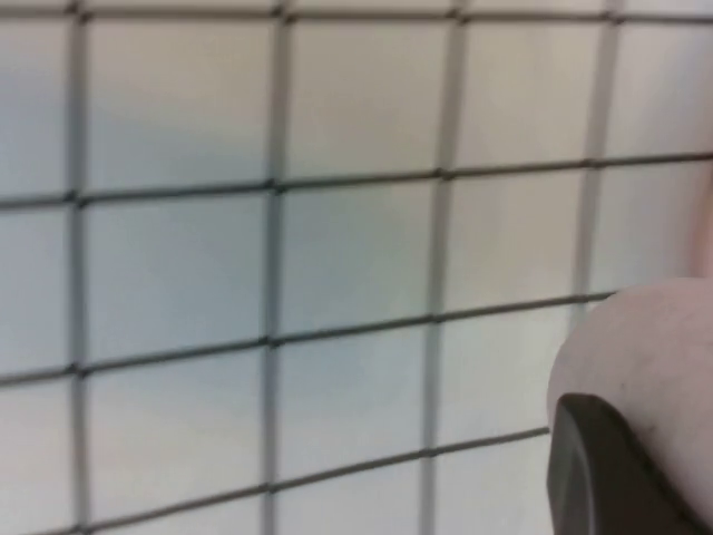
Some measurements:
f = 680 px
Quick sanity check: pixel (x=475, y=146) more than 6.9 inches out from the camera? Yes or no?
Yes.

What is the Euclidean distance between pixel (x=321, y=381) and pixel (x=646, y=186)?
6.3 inches.

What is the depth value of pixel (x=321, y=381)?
10.2 inches.

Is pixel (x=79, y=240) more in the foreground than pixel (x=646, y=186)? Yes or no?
Yes.

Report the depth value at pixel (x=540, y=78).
10.5 inches.

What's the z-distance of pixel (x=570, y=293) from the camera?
11.3 inches.

